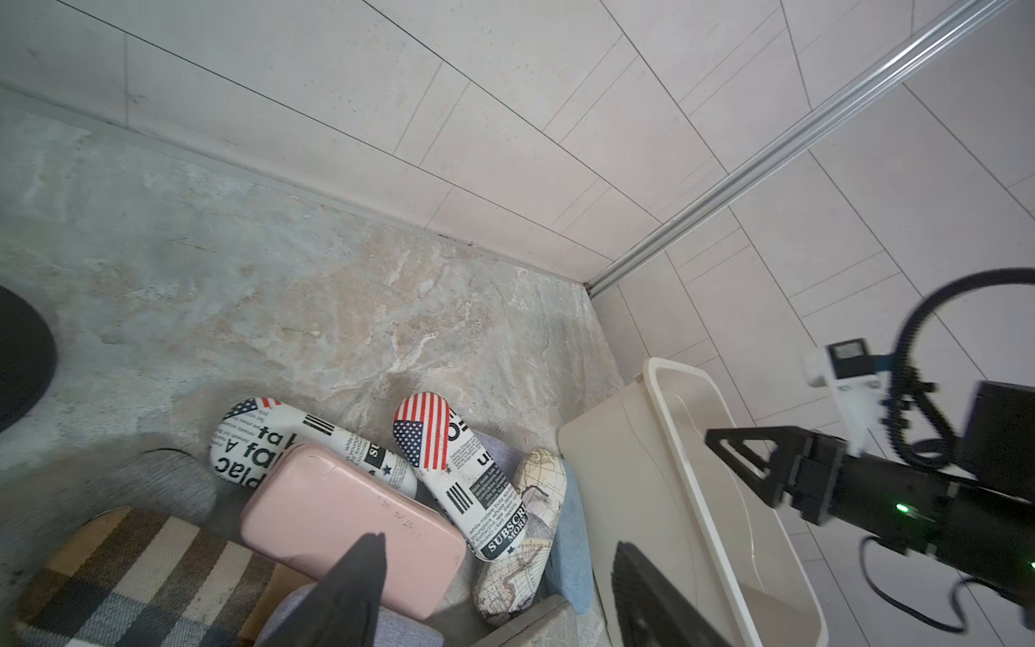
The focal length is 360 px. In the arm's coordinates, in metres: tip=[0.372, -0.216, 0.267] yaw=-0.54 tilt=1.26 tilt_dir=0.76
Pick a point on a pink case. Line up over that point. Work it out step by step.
Pink case: pixel (353, 520)
Where the gripper would land: (266, 615)
Error right in the picture ~ 0.027 m
Error up in the picture ~ 0.050 m
Picture right, in the arm's axes = (cos(yaw), sin(yaw)) = (cos(-0.54), sin(-0.54)) = (0.858, -0.514)
Picture up, in the arm's axes = (-sin(yaw), cos(yaw)) = (0.514, 0.858)
Move = error right * picture right + error up * picture up = 0.027 * (0.858, -0.514) + 0.050 * (0.514, 0.858) = (0.049, 0.029) m
Goal = tip + move = (0.372, -0.216) + (0.049, 0.029) = (0.421, -0.187) m
Length of the move = sqrt(0.049**2 + 0.029**2) = 0.057 m
Lined up before moving (within 0.02 m)? 0.057 >= 0.02, so no
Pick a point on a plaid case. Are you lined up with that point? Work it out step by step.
Plaid case: pixel (140, 571)
Where the gripper would land: (266, 615)
Error right in the picture ~ -0.074 m
Error up in the picture ~ 0.009 m
Picture right, in the arm's axes = (cos(yaw), sin(yaw)) = (cos(-0.54), sin(-0.54)) = (0.858, -0.514)
Picture up, in the arm's axes = (-sin(yaw), cos(yaw)) = (0.514, 0.858)
Move = error right * picture right + error up * picture up = -0.074 * (0.858, -0.514) + 0.009 * (0.514, 0.858) = (-0.059, 0.046) m
Goal = tip + move = (0.372, -0.216) + (-0.059, 0.046) = (0.313, -0.170) m
Length of the move = sqrt((-0.059)**2 + 0.046**2) = 0.075 m
Lined up (within 0.02 m)? 0.075 >= 0.02, so no
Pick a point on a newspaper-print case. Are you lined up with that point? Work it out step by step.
Newspaper-print case: pixel (264, 442)
Where the gripper would land: (266, 615)
Error right in the picture ~ -0.045 m
Error up in the picture ~ 0.090 m
Picture right, in the arm's axes = (cos(yaw), sin(yaw)) = (cos(-0.54), sin(-0.54)) = (0.858, -0.514)
Picture up, in the arm's axes = (-sin(yaw), cos(yaw)) = (0.514, 0.858)
Move = error right * picture right + error up * picture up = -0.045 * (0.858, -0.514) + 0.090 * (0.514, 0.858) = (0.008, 0.100) m
Goal = tip + move = (0.372, -0.216) + (0.008, 0.100) = (0.380, -0.116) m
Length of the move = sqrt(0.008**2 + 0.100**2) = 0.100 m
Lined up (within 0.02 m)? 0.100 >= 0.02, so no
